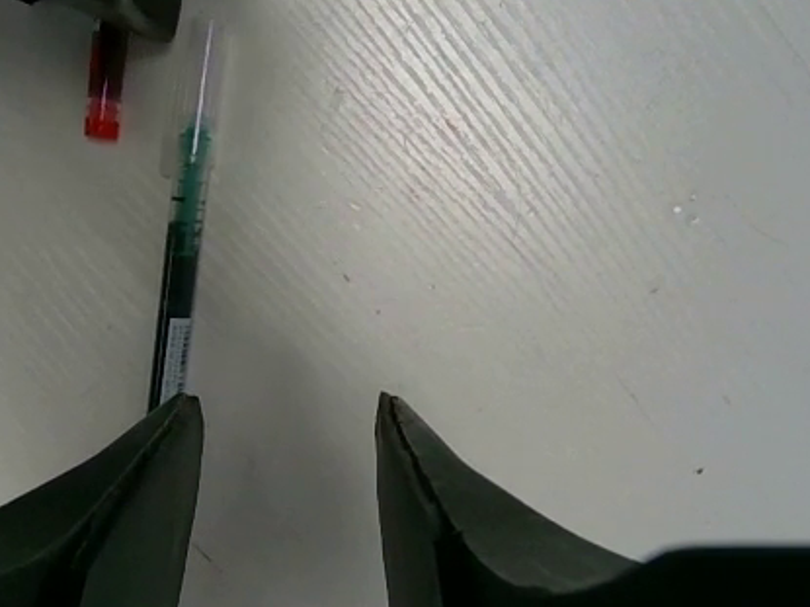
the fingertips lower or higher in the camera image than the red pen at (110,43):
lower
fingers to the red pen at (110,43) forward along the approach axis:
0.113 m
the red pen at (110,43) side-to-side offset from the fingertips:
0.053 m left
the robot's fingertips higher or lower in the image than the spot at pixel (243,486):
higher
